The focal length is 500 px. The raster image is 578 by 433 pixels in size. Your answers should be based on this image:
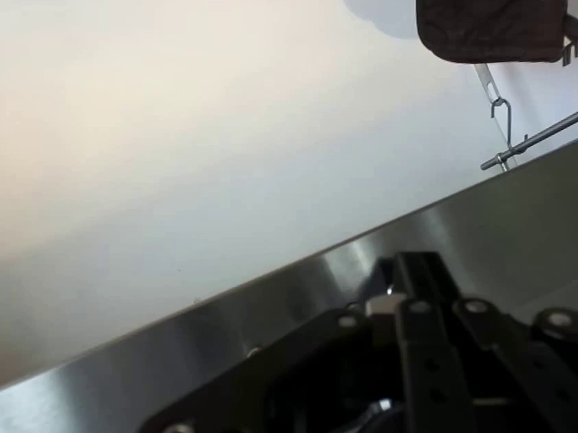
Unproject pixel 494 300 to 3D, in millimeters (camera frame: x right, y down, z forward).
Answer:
(73, 30, 176)

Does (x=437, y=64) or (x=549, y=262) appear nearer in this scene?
(x=549, y=262)

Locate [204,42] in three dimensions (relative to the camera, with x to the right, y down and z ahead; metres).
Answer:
(-0.106, -0.219, 0.649)

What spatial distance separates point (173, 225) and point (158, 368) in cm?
46.7

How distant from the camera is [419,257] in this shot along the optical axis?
159 millimetres

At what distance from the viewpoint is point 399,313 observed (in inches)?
4.87

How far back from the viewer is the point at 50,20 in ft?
2.08

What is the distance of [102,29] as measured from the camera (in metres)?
0.64

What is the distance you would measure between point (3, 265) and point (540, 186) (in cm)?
58.9

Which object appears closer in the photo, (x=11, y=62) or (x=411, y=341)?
(x=411, y=341)

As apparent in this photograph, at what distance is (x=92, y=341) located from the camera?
1.939 ft

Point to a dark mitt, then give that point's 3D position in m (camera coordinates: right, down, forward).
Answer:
(490, 19), at (0.197, -0.192, 0.485)

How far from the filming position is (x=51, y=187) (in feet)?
2.00

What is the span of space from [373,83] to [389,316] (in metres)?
0.58

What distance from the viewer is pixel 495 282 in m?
0.18

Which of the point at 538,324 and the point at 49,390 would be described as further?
the point at 49,390

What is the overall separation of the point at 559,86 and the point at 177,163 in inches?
17.33

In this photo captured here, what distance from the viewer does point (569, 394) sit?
0.09 metres
